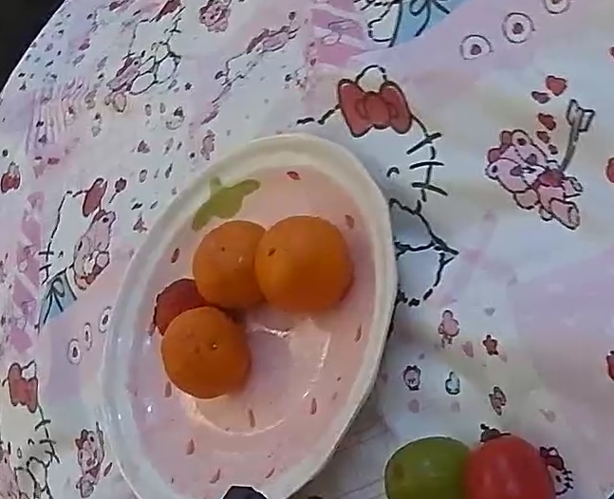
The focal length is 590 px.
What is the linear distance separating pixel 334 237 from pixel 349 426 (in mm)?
85

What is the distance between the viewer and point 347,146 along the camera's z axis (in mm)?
285

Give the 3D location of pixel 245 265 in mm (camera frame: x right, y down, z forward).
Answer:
(-30, 7, 280)

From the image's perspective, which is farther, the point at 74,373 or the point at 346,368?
the point at 74,373

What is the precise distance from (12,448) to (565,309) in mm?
403

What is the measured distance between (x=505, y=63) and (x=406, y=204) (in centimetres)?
7.6

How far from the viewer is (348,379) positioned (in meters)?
0.240

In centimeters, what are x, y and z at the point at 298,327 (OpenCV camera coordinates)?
(-0.4, 3.7, 27.9)

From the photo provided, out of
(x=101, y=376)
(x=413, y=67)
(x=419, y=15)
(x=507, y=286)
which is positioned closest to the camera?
(x=507, y=286)

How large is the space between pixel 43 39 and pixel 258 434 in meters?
0.600

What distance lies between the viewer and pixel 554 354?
0.170m

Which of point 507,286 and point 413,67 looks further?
point 413,67

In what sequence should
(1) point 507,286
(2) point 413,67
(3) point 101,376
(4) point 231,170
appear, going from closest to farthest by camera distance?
(1) point 507,286, (2) point 413,67, (4) point 231,170, (3) point 101,376

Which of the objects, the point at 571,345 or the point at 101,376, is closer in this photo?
the point at 571,345

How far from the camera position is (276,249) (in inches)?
10.05

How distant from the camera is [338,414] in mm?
220

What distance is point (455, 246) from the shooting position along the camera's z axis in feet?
0.759

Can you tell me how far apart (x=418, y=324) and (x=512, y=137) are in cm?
8.6

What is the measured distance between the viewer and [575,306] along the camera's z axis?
175 mm

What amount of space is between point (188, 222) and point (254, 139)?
6.6 centimetres

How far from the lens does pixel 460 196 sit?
0.765 feet

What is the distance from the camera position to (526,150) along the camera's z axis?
220mm

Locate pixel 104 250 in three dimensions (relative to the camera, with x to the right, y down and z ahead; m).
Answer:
(-0.139, -0.003, 0.386)
